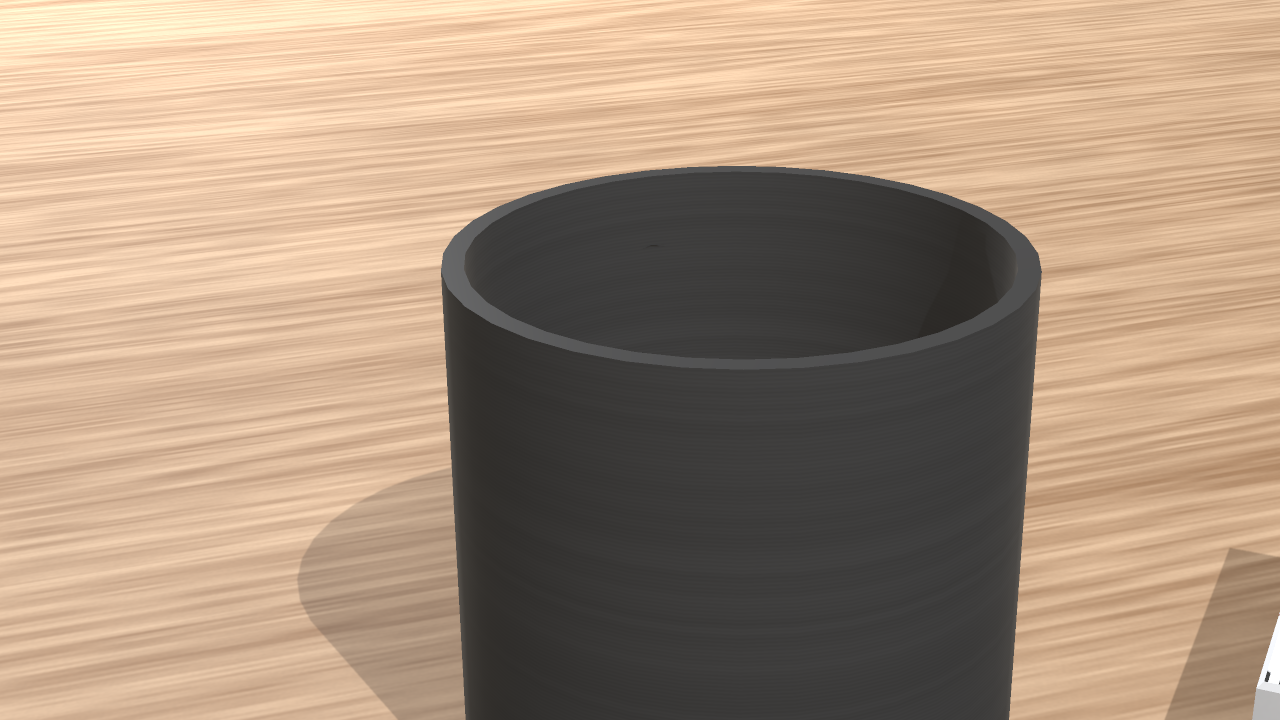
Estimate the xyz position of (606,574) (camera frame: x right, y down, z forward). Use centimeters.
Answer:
(-0.4, 2.6, 23.6)

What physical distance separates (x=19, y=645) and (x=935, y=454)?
165mm

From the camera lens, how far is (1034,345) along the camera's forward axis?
25.1 centimetres

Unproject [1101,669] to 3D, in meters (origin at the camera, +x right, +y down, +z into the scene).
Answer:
(0.073, 0.049, 0.306)

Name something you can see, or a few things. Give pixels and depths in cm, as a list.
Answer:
- mug [737,469]: 22.6 cm

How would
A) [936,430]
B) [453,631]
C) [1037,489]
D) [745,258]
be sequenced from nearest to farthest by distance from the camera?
[936,430] → [745,258] → [453,631] → [1037,489]

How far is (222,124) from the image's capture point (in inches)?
23.84

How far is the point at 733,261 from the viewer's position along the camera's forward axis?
29.7cm

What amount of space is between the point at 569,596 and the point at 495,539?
14 millimetres

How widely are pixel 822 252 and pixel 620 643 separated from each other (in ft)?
0.264

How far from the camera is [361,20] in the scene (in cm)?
73.8

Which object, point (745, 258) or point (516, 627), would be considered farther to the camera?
point (745, 258)

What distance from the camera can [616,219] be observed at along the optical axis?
0.290 m

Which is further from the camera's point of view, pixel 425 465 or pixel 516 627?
pixel 425 465

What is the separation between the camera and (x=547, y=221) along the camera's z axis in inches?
11.11

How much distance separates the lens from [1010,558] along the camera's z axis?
0.839ft

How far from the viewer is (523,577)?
0.805ft

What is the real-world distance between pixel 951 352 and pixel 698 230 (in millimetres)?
74
